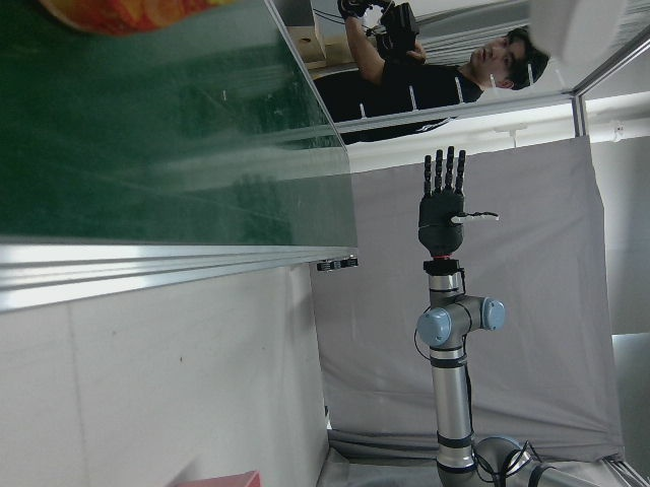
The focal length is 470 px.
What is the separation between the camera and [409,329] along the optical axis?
5.152 ft

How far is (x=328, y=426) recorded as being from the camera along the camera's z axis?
5.355 feet

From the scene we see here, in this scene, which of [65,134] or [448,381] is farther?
[448,381]

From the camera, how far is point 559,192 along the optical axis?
147.2cm

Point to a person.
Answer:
(447, 72)

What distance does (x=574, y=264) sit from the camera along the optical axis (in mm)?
1467

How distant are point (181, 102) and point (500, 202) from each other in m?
1.413

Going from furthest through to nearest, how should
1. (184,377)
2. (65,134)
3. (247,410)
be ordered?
1. (247,410)
2. (184,377)
3. (65,134)

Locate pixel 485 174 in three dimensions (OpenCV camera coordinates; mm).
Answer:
(515, -225, 1514)

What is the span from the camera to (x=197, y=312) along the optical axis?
71.2 cm

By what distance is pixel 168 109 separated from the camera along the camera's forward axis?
0.229 meters

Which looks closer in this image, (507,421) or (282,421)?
(282,421)

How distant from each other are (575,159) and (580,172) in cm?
4.4

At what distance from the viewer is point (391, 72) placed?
187.3 cm

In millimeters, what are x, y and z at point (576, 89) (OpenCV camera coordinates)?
(773, -476, 1447)

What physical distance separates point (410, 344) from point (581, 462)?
0.625 m

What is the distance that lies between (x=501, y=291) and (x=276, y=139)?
1.237m

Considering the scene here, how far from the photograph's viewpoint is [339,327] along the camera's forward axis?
1613 millimetres
